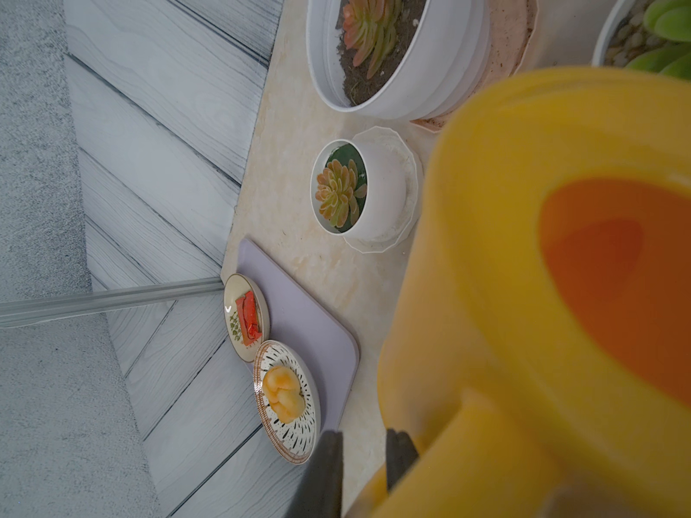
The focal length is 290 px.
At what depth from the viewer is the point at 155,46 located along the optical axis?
0.448m

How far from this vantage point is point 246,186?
0.571 metres

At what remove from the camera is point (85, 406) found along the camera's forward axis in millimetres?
535

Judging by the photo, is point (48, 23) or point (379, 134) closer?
point (379, 134)

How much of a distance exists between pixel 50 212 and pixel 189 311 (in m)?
0.298

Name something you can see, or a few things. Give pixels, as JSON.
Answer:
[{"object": "watering can", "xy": [559, 314]}]

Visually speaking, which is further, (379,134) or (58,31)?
(58,31)

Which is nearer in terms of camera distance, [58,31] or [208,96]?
[58,31]

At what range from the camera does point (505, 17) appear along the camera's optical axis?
0.234 m

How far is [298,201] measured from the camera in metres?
0.461

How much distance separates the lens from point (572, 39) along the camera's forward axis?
21.2 cm

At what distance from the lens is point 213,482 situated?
1.699 feet

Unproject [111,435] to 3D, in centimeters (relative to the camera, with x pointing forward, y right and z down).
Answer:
(52.3, -42.3, 30.0)

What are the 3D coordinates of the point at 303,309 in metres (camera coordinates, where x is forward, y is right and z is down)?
(0.465, -0.066, 0.078)

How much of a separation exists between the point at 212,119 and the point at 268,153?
12.6 centimetres

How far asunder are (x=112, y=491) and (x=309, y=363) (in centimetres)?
38.6

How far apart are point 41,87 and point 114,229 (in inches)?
9.46

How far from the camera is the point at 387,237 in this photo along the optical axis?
32.1cm
